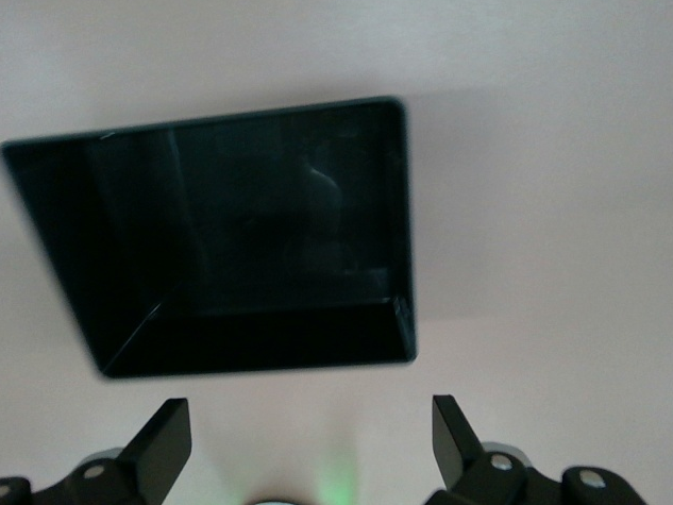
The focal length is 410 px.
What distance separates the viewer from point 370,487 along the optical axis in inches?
24.60

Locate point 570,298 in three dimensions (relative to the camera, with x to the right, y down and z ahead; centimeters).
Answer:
(27.0, 5.3, 47.1)

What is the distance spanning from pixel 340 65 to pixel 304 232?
17.0cm

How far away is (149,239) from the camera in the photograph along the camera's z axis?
0.46m

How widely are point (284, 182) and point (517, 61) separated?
0.25 m

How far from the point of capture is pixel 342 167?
41.6 centimetres

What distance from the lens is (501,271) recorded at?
46.2 cm

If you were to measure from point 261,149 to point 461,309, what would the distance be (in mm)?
291

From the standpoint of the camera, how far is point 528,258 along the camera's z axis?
1.489 feet

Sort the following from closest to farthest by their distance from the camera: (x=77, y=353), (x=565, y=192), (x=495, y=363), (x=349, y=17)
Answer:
(x=349, y=17)
(x=565, y=192)
(x=495, y=363)
(x=77, y=353)

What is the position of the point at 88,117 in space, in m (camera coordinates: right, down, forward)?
(-0.253, -0.138, 0.417)

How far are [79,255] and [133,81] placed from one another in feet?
0.59

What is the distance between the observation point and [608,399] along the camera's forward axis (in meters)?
0.53

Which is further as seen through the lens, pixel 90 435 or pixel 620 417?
pixel 90 435

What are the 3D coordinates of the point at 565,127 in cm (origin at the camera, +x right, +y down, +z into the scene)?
(22.1, -12.2, 39.4)

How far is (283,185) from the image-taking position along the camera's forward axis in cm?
42.7

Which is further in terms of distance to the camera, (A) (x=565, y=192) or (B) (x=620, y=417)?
(B) (x=620, y=417)

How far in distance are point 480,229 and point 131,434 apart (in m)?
0.57

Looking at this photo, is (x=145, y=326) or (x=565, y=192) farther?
(x=145, y=326)

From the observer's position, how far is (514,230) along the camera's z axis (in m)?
0.44

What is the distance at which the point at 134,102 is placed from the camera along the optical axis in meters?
0.41

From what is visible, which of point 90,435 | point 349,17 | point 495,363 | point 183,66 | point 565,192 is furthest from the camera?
point 90,435

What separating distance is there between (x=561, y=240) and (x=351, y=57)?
292 millimetres
